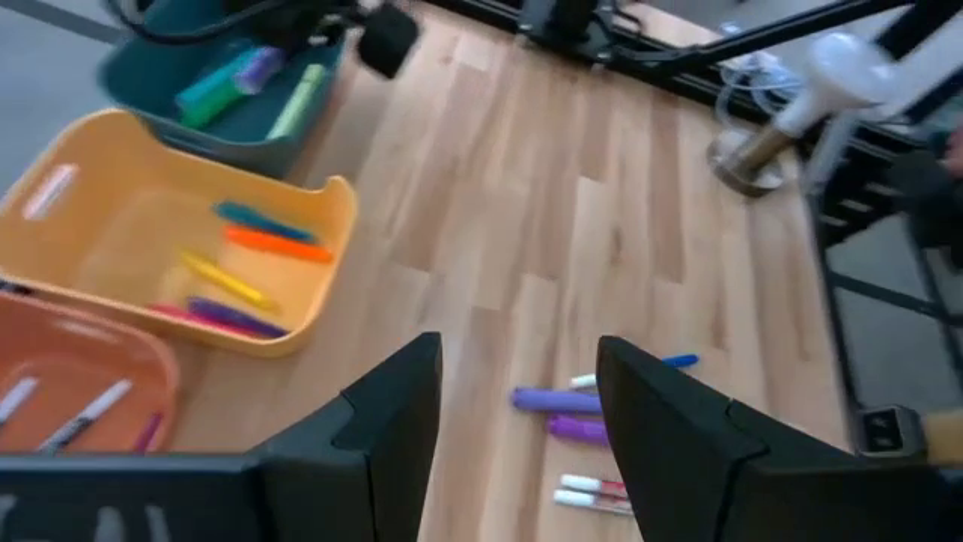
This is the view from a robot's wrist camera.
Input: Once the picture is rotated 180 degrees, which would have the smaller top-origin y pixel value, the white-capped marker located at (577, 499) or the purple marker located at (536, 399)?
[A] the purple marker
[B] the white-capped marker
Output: [B] the white-capped marker
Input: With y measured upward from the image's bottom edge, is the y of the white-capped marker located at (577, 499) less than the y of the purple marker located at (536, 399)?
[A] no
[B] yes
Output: [B] yes
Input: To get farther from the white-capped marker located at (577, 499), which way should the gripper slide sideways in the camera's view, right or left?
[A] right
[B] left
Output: [B] left
